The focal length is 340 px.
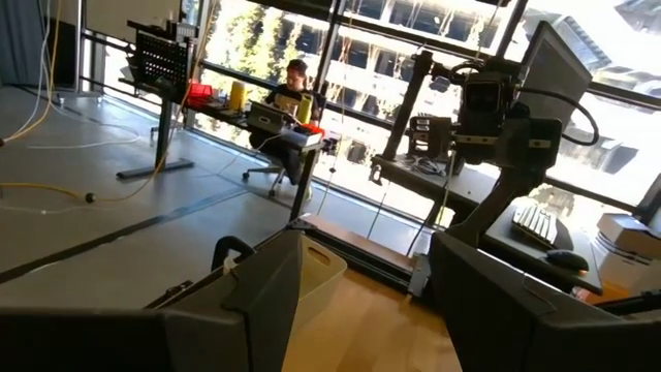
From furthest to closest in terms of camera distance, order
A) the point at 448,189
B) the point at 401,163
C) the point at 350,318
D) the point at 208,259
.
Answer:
the point at 208,259, the point at 401,163, the point at 448,189, the point at 350,318

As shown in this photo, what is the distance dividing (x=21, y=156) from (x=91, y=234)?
1.237 metres

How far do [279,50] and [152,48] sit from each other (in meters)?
1.624

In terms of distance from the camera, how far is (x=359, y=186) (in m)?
3.601

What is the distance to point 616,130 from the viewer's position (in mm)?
2822

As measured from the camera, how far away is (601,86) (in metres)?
2.790

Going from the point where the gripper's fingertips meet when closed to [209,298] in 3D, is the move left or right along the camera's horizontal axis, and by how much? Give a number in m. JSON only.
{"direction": "left", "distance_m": 0.034}

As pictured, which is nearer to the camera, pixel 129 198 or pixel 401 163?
pixel 401 163

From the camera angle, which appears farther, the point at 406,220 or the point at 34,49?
the point at 34,49

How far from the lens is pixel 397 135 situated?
1.252 metres

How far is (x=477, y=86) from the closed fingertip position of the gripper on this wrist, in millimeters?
420

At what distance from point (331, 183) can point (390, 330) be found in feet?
10.015

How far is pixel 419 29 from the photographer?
314.8cm

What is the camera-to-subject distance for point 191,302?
0.063 metres

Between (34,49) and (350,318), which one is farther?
(34,49)

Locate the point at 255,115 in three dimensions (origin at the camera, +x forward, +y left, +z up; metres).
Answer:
(2.196, 0.514, 0.488)

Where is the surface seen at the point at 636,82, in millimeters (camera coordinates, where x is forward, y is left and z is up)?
(2691, -2469, 873)

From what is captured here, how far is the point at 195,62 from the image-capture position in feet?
7.449

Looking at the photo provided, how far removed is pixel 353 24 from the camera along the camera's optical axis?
331.7cm

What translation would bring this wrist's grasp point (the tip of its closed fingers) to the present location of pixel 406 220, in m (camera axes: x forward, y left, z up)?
(3.281, -0.727, -0.298)

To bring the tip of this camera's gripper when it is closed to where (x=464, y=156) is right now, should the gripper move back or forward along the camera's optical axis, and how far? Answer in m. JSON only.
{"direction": "forward", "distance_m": 0.362}

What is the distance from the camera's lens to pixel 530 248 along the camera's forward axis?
3.437 feet

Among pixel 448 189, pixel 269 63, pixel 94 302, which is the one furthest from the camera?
pixel 269 63

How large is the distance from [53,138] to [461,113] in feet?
12.134

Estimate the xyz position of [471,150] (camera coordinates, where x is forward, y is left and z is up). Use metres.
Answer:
(0.463, -0.192, 0.054)

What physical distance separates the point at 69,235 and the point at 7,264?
1.081ft

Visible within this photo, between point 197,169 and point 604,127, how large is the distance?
3758 mm
